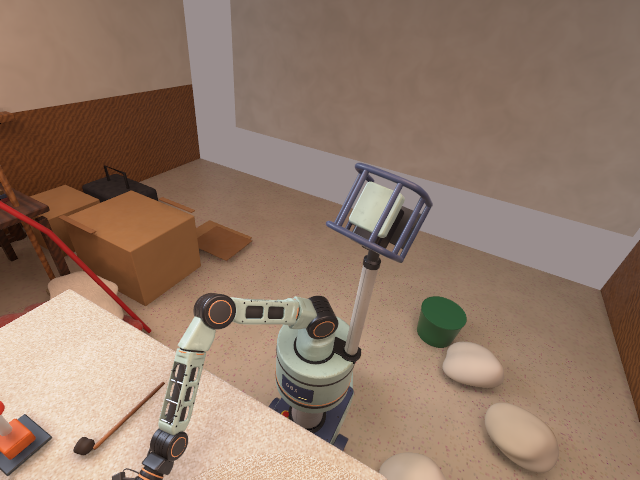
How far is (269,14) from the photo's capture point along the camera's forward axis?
4.966 m

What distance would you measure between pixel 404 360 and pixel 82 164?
11.848 ft

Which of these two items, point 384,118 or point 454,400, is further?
point 384,118

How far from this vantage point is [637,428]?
2.108 m

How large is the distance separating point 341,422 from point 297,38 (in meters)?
5.074

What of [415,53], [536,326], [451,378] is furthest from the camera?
[415,53]

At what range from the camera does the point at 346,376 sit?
1.340 m

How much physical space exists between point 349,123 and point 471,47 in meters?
1.862

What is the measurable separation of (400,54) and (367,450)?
177.40 inches

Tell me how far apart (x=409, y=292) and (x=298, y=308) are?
1977 millimetres

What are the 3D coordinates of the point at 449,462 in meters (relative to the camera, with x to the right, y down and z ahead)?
(0.710, 1.220, 1.838)

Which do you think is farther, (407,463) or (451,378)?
(451,378)

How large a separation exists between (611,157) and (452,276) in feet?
8.612

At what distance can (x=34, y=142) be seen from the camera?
3012 millimetres

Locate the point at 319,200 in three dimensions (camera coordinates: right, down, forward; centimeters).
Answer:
(-0.6, -49.3, 418.1)

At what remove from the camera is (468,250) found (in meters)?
3.584

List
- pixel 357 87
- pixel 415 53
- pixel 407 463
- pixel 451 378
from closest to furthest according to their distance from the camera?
pixel 407 463 < pixel 451 378 < pixel 415 53 < pixel 357 87

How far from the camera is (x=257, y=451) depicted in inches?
41.70

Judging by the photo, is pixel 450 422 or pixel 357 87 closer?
pixel 450 422

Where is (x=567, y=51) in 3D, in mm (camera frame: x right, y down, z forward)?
(2708, -2062, 3667)

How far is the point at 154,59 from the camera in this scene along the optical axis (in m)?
3.759

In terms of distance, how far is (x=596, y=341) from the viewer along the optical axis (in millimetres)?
2683

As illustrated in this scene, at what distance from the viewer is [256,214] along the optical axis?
3763 mm
